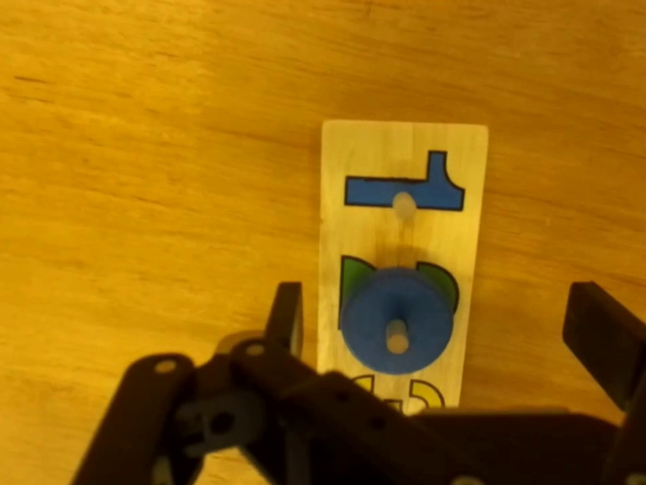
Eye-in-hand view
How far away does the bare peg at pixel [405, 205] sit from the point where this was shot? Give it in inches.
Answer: 6.6
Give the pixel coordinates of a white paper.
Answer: not visible
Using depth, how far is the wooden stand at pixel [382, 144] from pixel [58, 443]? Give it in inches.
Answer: 7.2
